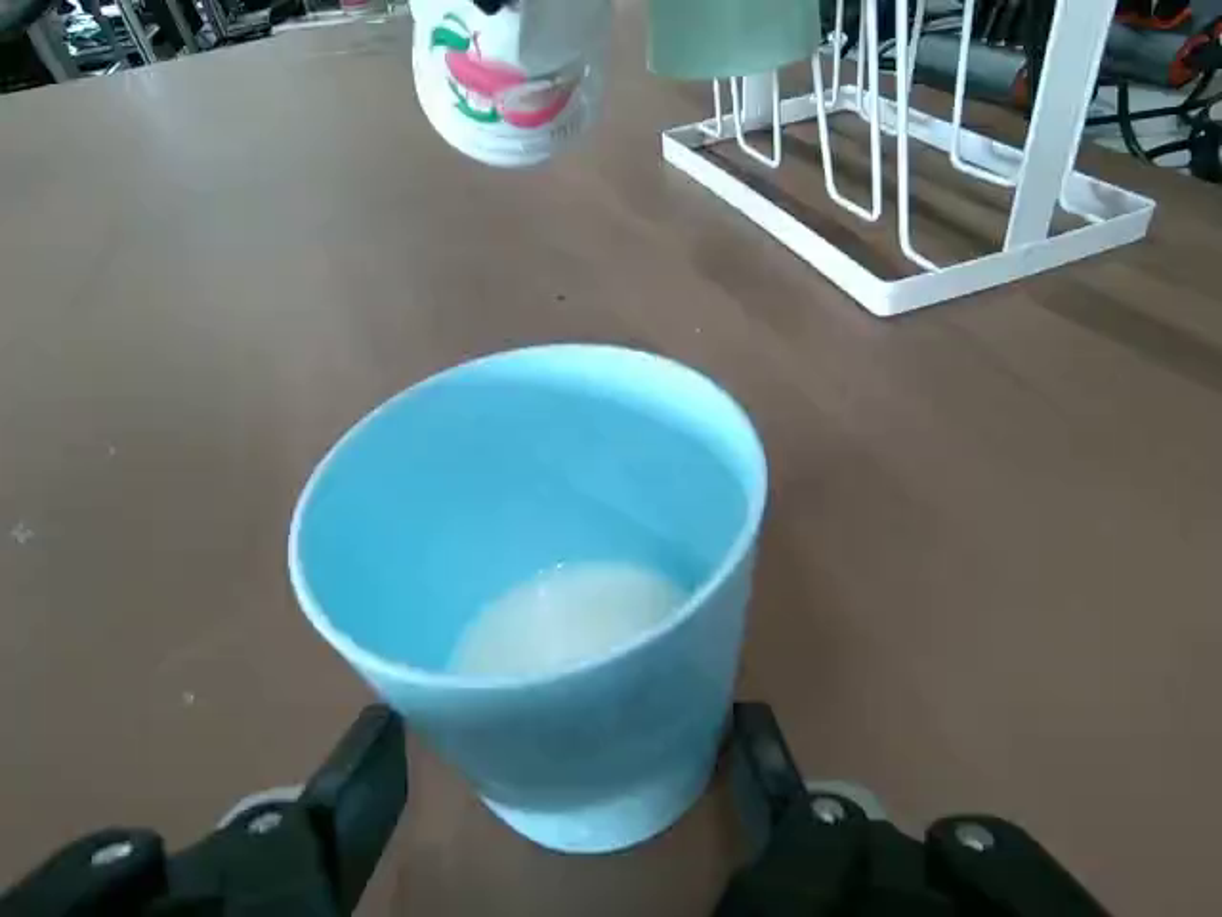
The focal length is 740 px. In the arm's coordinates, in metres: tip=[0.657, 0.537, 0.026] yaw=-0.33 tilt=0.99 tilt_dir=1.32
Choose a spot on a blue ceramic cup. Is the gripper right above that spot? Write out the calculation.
Blue ceramic cup: at (545, 574)
Going straight down, the gripper lands at: (587, 768)
Error right in the picture ≈ -0.008 m
Error up in the picture ≈ 0.039 m
Picture right, in the arm's axes = (cos(yaw), sin(yaw)) = (cos(-0.33), sin(-0.33)) = (0.946, -0.324)
Picture up, in the arm's axes = (-sin(yaw), cos(yaw)) = (0.324, 0.946)
Move = error right * picture right + error up * picture up = -0.008 * (0.946, -0.324) + 0.039 * (0.324, 0.946) = (0.005, 0.039) m
Goal = tip + move = (0.657, 0.537) + (0.005, 0.039) = (0.662, 0.576) m
Distance to move = sqrt(0.005^2 + 0.039^2) = 0.039 m
Lined up (within 0.02 m)? 0.039 >= 0.02, so no
